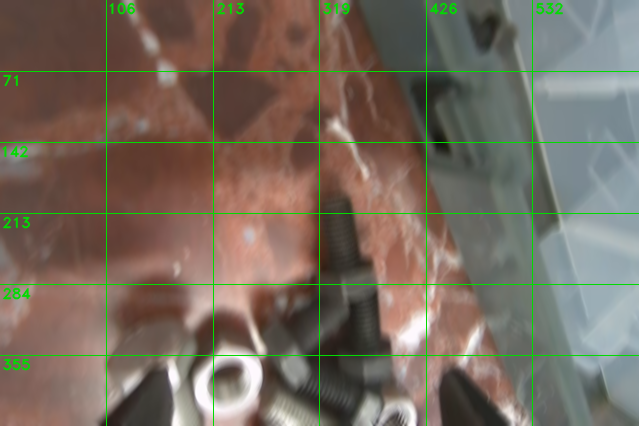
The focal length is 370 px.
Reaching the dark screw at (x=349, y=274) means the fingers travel 15 millimeters right, 1 millimeter up and 42 millimeters forward.
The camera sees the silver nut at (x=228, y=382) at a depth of 141 millimeters.
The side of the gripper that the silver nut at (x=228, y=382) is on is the left.
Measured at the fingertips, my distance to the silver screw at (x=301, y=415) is 61 millimeters.
